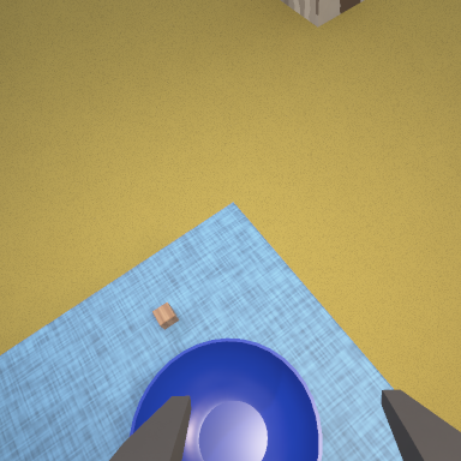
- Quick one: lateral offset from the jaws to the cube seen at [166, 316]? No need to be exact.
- Left by 4 inches
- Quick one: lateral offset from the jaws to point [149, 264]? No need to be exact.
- Left by 6 inches
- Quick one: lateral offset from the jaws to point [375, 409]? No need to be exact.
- Right by 4 inches
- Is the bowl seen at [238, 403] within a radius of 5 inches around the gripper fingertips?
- No
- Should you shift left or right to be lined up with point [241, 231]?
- Left
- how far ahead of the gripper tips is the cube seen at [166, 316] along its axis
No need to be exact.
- 10 inches
